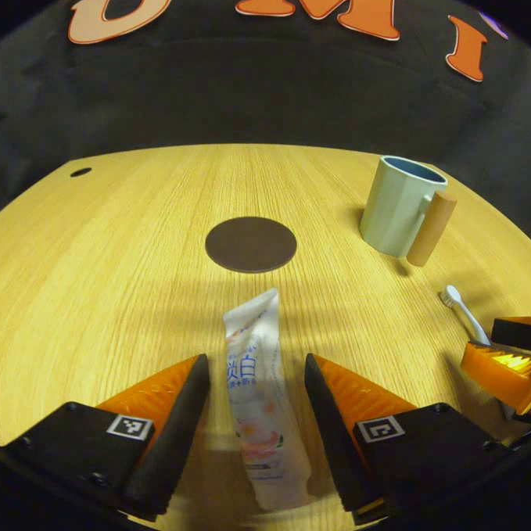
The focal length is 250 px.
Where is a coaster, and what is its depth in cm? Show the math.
Pixel: (252, 244)
Edge pixels: (205, 245), (296, 245)
Span in pixels = 296 − 205 = 91 px
Real span ≈ 9.5 cm
Distance = focal length × real span ÷ span in pixels = 250 × 9.5 ÷ 91 = 26.1 cm
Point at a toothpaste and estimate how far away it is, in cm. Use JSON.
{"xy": [255, 389], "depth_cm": 12.6}
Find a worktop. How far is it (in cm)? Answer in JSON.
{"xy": [69, 280], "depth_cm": 20.5}
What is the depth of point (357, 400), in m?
0.090
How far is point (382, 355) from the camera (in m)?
0.161
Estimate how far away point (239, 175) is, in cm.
41.9
